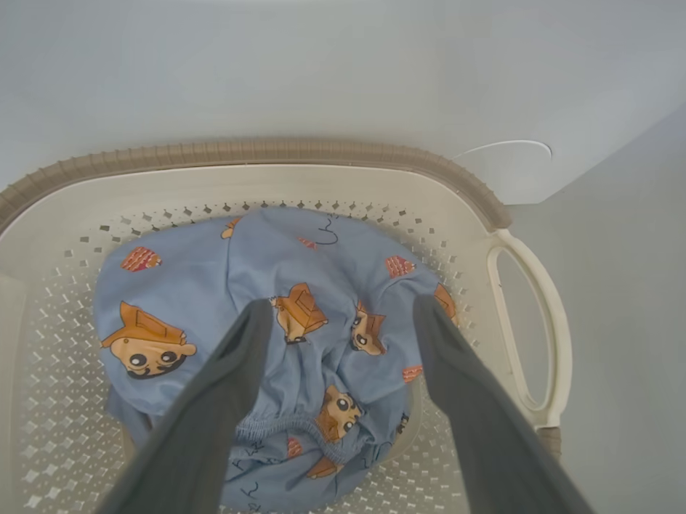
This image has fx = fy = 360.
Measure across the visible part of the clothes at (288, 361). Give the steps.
Physical size ~ 22.5 cm
Edge pixels: (97, 281), (409, 412)
Size in the image = sqrt((409 - 97)**2 + (412 - 281)**2) = 338 px
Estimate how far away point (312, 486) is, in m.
0.22
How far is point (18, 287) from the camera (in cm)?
17.9
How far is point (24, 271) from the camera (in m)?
0.18
